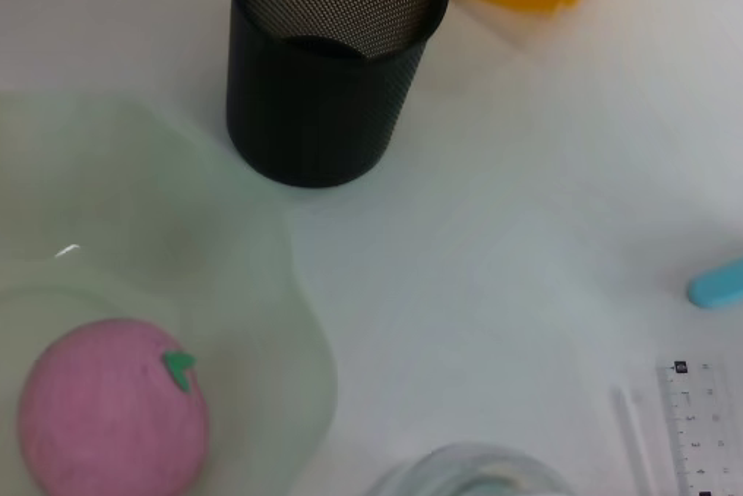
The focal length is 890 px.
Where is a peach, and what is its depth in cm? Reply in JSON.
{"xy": [116, 408], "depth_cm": 29.2}
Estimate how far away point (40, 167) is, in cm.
35.7
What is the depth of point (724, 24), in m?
0.475
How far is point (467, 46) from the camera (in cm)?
45.0
